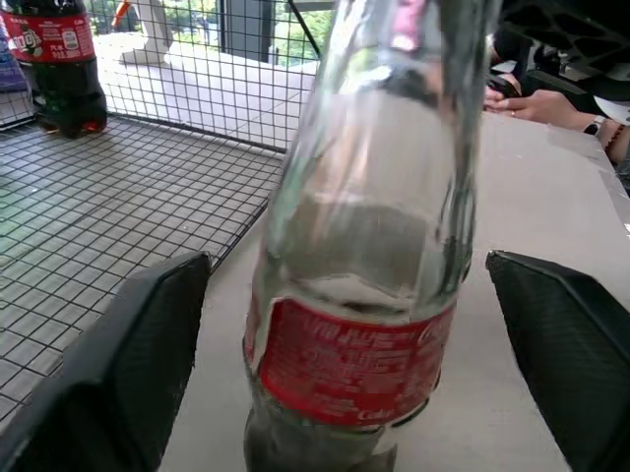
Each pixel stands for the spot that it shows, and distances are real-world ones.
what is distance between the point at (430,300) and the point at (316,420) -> 4 cm.
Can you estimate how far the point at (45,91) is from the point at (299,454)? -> 33 cm.
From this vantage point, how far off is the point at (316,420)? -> 9 cm.
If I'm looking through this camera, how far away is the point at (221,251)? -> 24 cm.
